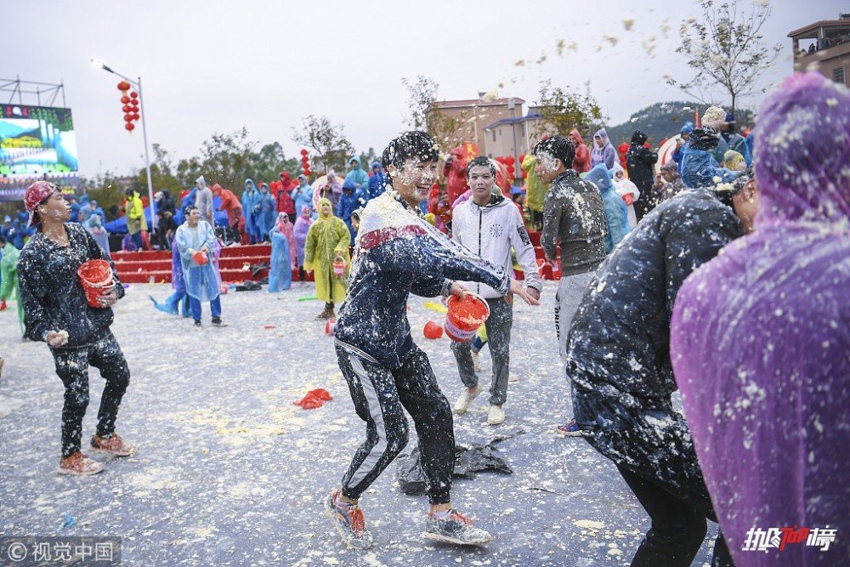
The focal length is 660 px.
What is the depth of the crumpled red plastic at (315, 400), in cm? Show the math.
Edge pixels: (300, 408), (327, 390)
True size ≈ 29.1 cm
Apparent size = √((327 − 300)² + (408 − 390)²) = 32 px
Depth = focal length × true size / apparent size = 660 × 29.1 / 32 = 600.2 cm
